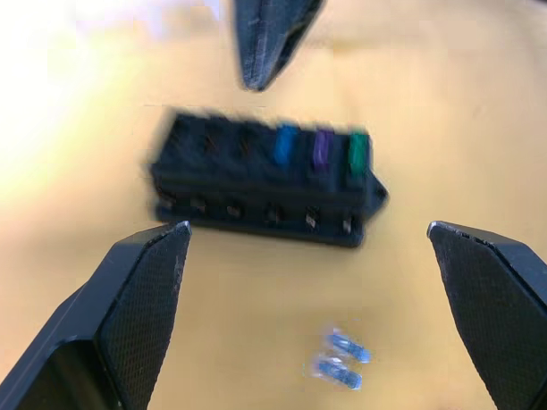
1. depth from camera for the fuse box located at (262, 184)
[centimetres] Tell me briefly.
It's about 15.1 cm away.
2. Given 9 cm, is the point at (260, 62) nearer the camera than that? Answer yes or no.
No.
3. Which lies at a shorter distance from the camera: the point at (457, 265) or the point at (181, 167)? Tell me briefly.
That's the point at (457, 265).
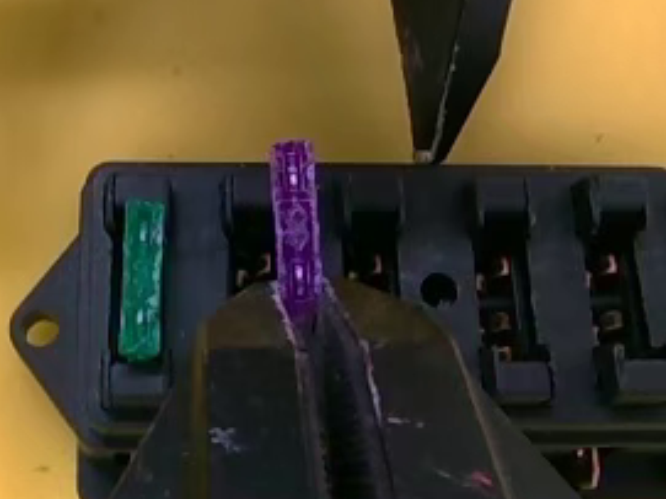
4. depth from camera for the purple fuse located at (291, 210)
[centimetres] Tell me briefly.
It's about 11.6 cm away.
5. Given 11 cm, is the point at (480, 178) nearer the camera than that? Answer yes or no.
No.
6. Which lies at a shorter distance from the camera: the point at (293, 436) or the point at (409, 229)? Tell me briefly.
That's the point at (293, 436).
